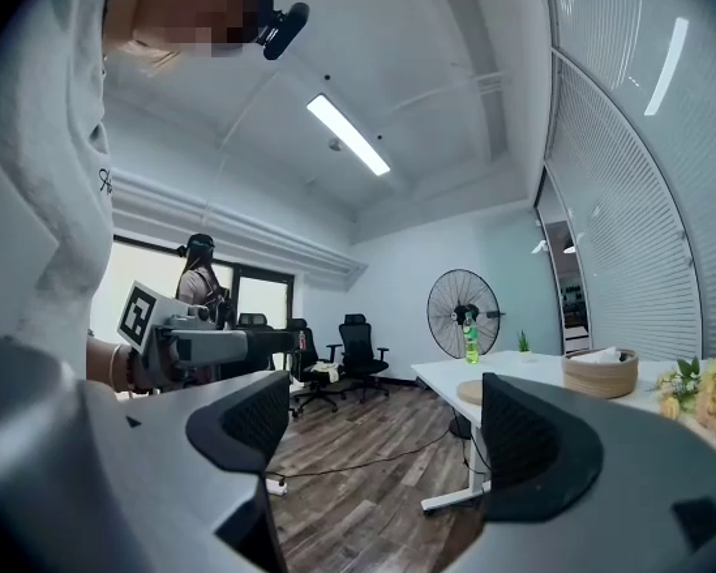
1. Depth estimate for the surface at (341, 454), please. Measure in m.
From the viewpoint of this photo, the surface at (341, 454) is 1.274 metres away.
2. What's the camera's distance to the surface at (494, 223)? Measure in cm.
The surface at (494, 223) is at a depth of 222.0 centimetres.
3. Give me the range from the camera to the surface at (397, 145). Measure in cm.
The surface at (397, 145) lies at roughly 240.8 centimetres from the camera.
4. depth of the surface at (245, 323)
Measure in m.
The range from the camera to the surface at (245, 323) is 2.222 metres.
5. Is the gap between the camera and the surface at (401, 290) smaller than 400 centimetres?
yep
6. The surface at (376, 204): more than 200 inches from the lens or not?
nope
